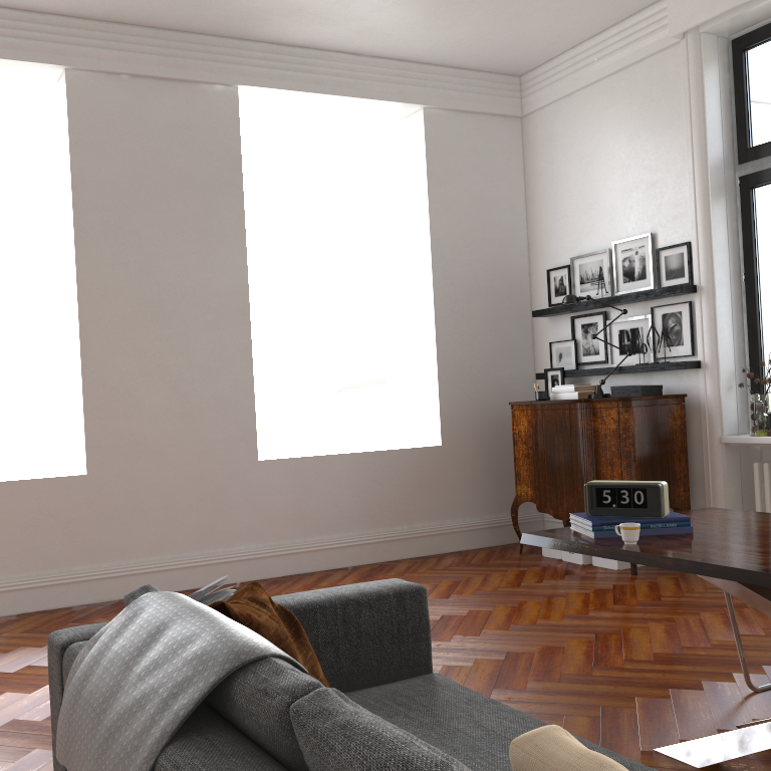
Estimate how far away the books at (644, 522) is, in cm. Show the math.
Opposite edges: (569, 520), (690, 519)
True size ~ 43.9 cm
Size in pixels = sqrt((690 - 569)**2 + (520 - 519)**2) = 121 px
Focal length ~ 890 px
Distance from the camera = focal length * true size / size in pixels = 890 * 43.9 / 121 = 322.9 cm
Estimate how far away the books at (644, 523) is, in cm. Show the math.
Opposite edges: (570, 523), (690, 523)
True size ~ 43.6 cm
Size in pixels = 690 - 570 = 120 px
Distance from the camera = focal length * true size / size in pixels = 890 * 43.6 / 120 = 323.4 cm
